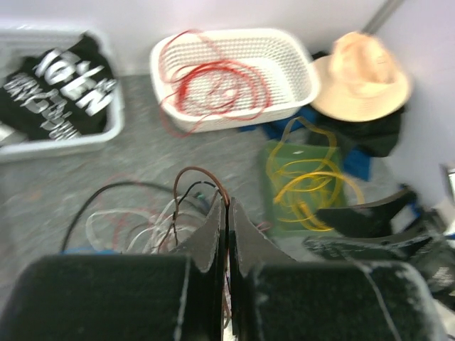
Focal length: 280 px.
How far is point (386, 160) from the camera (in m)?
0.794
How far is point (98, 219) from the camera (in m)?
0.505
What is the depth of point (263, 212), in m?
0.606
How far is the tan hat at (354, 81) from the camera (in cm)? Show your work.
True size ≈ 20.0 cm
Endpoints: (330, 55), (384, 115)
Size in pixels = sqrt((384 - 330)^2 + (115 - 55)^2) = 81 px
Depth = focal length * true size / size in pixels = 280 * 20.0 / 81 = 69.1 cm
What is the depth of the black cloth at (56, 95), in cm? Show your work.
True size ≈ 14.1 cm
Endpoints: (40, 56), (73, 137)
Size in pixels = sqrt((73 - 40)^2 + (137 - 56)^2) = 87 px
Depth = focal length * true size / size in pixels = 280 * 14.1 / 87 = 45.4 cm
